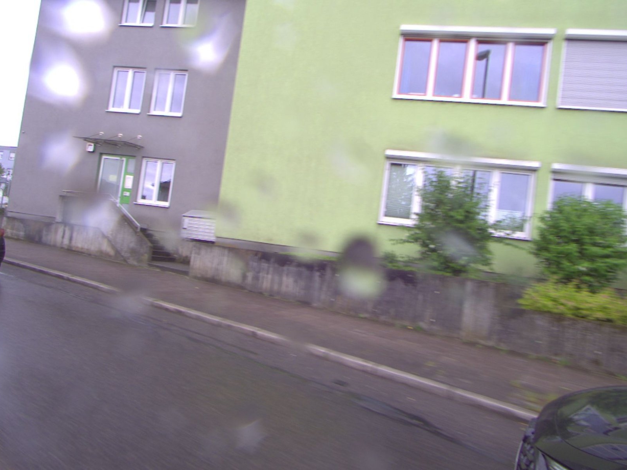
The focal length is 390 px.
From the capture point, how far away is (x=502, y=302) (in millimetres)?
6975

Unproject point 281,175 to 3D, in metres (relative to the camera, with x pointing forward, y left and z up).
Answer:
(10.60, 0.87, 1.56)

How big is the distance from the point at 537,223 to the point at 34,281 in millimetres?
11197

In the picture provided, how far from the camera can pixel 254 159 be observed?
10.8 meters

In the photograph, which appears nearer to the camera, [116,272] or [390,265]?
[390,265]

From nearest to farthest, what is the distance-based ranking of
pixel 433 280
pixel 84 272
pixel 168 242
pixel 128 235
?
1. pixel 433 280
2. pixel 84 272
3. pixel 128 235
4. pixel 168 242

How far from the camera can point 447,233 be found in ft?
25.5

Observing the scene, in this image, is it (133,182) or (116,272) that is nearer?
(116,272)

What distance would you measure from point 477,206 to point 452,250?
0.96 metres

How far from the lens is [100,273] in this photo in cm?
939

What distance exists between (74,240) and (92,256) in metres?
1.11

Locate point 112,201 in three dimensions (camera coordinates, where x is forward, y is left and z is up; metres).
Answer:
(14.71, 7.51, 1.21)

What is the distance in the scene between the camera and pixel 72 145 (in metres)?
15.1

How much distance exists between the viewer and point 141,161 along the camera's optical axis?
1450cm

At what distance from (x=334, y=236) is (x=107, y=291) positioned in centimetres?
532

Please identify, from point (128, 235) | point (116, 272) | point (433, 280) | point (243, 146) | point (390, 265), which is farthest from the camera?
point (128, 235)

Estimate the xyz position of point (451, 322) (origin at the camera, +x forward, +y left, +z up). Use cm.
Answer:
(718, -261, -158)

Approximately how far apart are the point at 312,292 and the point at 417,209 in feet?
11.4

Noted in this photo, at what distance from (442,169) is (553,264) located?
9.32ft

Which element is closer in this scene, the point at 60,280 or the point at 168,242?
the point at 60,280

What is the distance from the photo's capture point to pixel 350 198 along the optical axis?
1014 centimetres

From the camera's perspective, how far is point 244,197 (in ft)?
35.2

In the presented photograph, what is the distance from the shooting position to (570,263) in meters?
7.15
